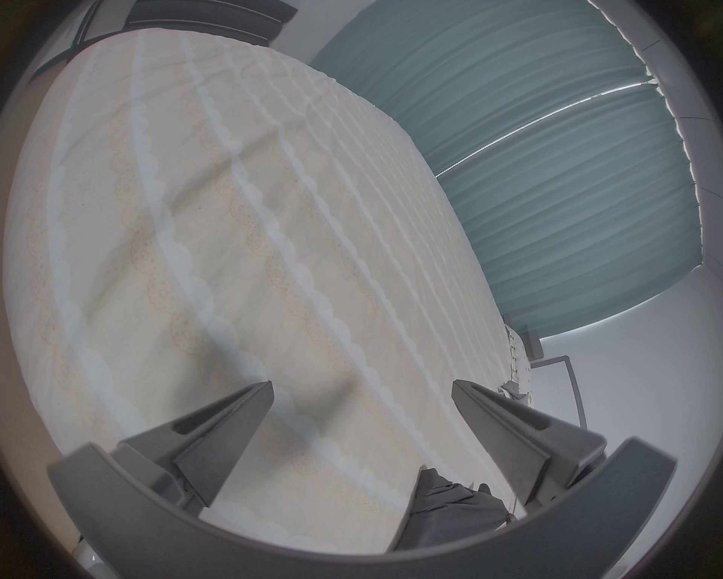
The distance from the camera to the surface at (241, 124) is 0.147 m.
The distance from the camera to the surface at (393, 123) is 0.822 m.
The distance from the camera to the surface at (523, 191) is 1.027 m.
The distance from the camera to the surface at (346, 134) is 0.320 m.
